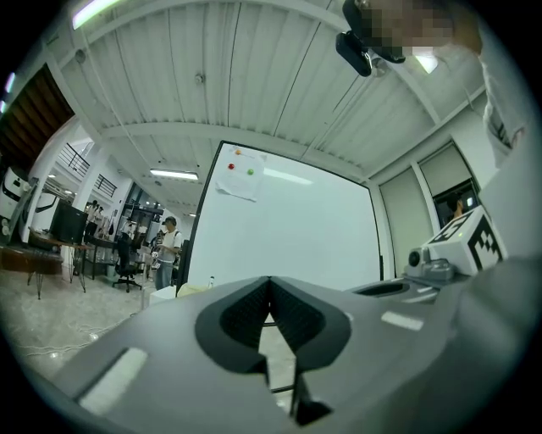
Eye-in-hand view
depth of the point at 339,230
~66.7 cm
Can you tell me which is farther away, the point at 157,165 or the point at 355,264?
the point at 157,165
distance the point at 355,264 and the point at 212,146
~249.7 cm
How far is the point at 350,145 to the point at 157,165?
~405.4 cm
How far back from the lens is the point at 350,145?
~168.4 cm
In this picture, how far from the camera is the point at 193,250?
~43.7 cm
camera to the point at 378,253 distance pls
~73.1 cm
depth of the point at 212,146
~195.5 cm
